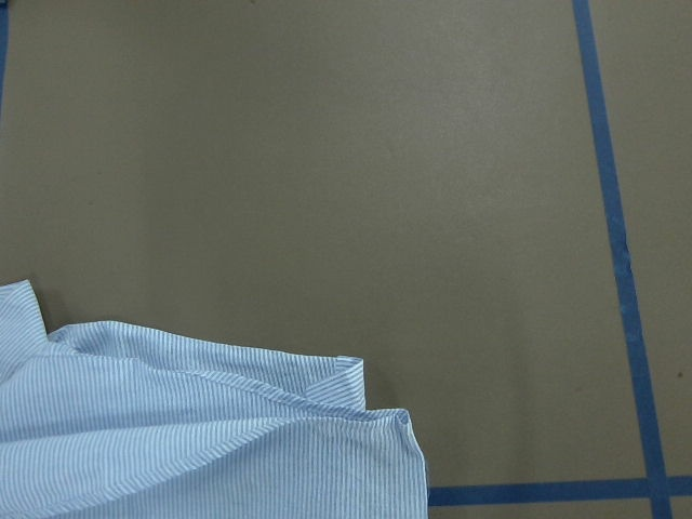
The depth of the spot at (169, 345) is 297 mm.
Seen from the camera, of the spot at (641, 489) and the spot at (122, 209) the further one is the spot at (122, 209).
The estimated depth of the spot at (630, 133) from the camera is 300 mm.
The photo places the spot at (108, 108) at a depth of 338 mm.
The range from the camera to the spot at (332, 108) is 322 mm.
The real-world distance between the spot at (122, 209) and the spot at (4, 224) is approximately 81 mm.
The range from the camera to the spot at (4, 224) is 327 mm.
